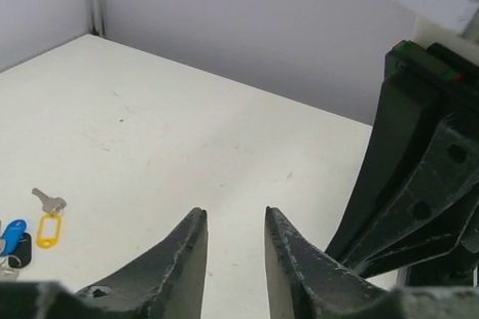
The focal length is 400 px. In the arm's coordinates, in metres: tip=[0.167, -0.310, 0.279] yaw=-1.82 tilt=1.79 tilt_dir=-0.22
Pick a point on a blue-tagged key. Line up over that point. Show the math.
Blue-tagged key: pixel (14, 230)
Spot straight below the gripper: below the image
Error right in the image: about -0.224 m
Error up in the image: about 0.195 m
Image right, in the arm's axes = (cos(yaw), sin(yaw)) = (cos(-1.82), sin(-1.82)) = (-0.247, -0.969)
Image up, in the arm's axes = (-sin(yaw), cos(yaw)) = (0.969, -0.247)
Move = error right * image right + error up * image up = -0.224 * (-0.247, -0.969) + 0.195 * (0.969, -0.247) = (0.244, 0.169) m
New position = tip + move = (0.167, -0.310) + (0.244, 0.169) = (0.411, -0.141) m
Distance to move = sqrt(0.244^2 + 0.169^2) = 0.297 m
Already lined up (within 0.02 m)? 0.297 >= 0.02, so no
